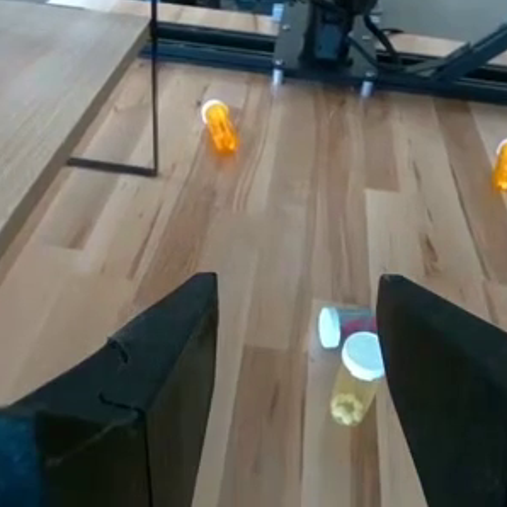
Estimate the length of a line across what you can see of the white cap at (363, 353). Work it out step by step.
Physical span ≈ 2.7 cm
Edge pixels: (363, 332), (363, 380)
Span in pixels = 380 − 332 = 48 px
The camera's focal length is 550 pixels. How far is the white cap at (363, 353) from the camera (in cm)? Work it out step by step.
Distance = focal length × physical span ÷ span in pixels = 550 × 2.7 ÷ 48 = 30.9 cm
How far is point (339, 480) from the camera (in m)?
0.311
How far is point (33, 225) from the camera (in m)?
0.445
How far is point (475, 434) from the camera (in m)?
0.070
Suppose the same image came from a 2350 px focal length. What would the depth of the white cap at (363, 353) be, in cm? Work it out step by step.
Distance = focal length × physical span ÷ span in pixels = 2350 × 2.7 ÷ 48 = 132.2 cm
